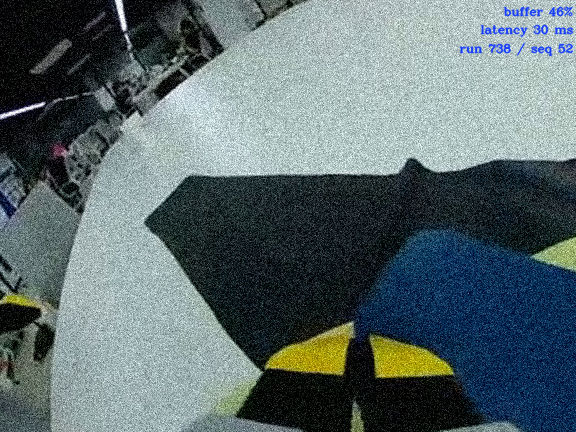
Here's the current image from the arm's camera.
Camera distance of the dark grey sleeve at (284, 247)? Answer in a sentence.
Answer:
The range from the camera to the dark grey sleeve at (284, 247) is 22.9 cm.
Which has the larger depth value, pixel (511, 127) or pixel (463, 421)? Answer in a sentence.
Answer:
Comparing how far pixel (511, 127) and pixel (463, 421) are from the camera, the farther is pixel (511, 127).
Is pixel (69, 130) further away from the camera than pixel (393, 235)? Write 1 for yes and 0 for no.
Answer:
1
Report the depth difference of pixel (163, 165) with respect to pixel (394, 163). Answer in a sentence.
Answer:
How much farther pixel (163, 165) is than pixel (394, 163) from the camera: 33.2 cm.
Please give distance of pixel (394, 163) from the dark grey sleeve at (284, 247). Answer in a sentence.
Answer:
Pixel (394, 163) and the dark grey sleeve at (284, 247) sit about 9.3 cm from each other.
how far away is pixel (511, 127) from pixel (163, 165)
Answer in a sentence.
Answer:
The vector from pixel (163, 165) to pixel (511, 127) has a length of 51.5 cm.
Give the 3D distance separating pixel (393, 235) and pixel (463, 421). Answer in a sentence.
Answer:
The actual distance between pixel (393, 235) and pixel (463, 421) is close to 12.7 cm.
